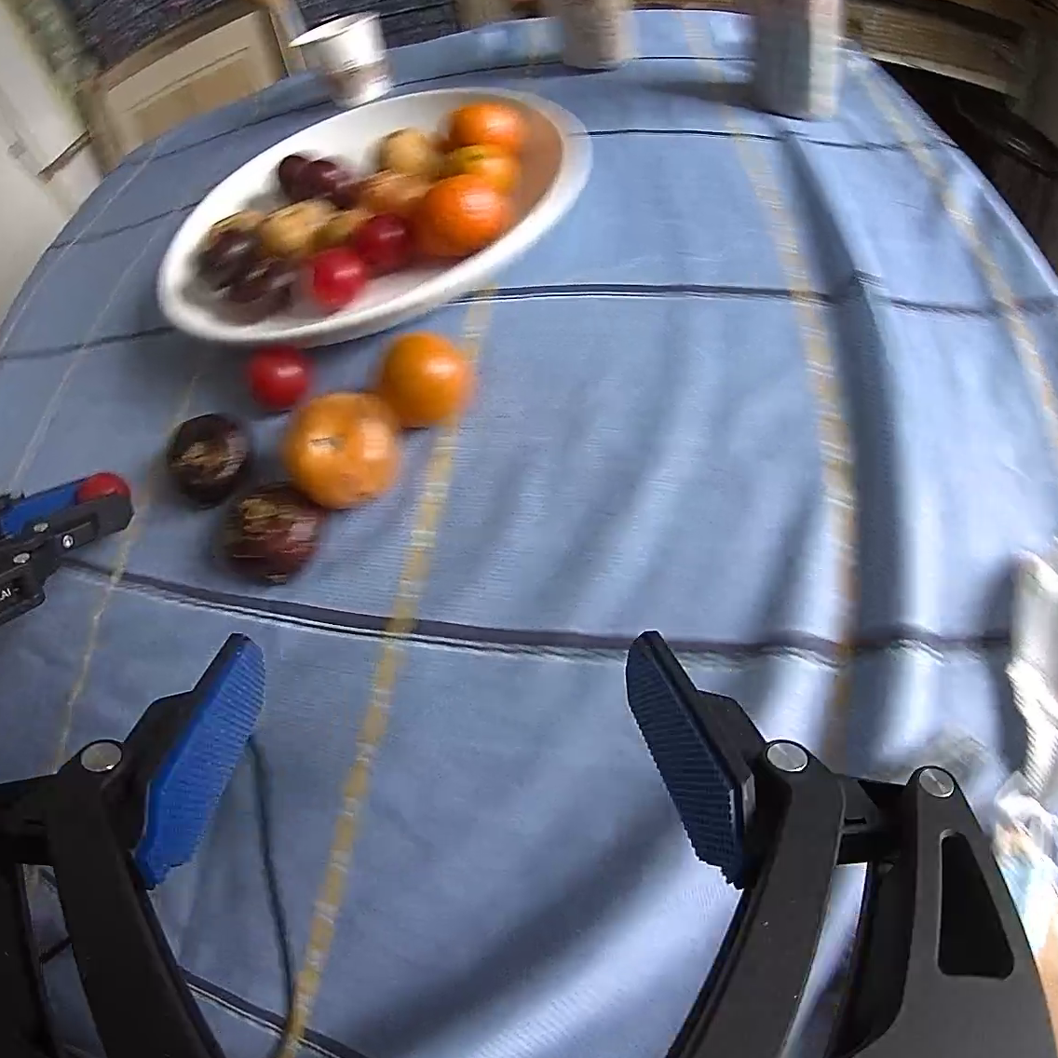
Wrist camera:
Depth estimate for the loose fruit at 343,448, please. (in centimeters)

20.6 centimetres.

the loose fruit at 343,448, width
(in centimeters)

4.5 centimetres.

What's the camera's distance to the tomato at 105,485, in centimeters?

23.9 centimetres.

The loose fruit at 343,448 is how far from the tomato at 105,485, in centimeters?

13.0 centimetres.

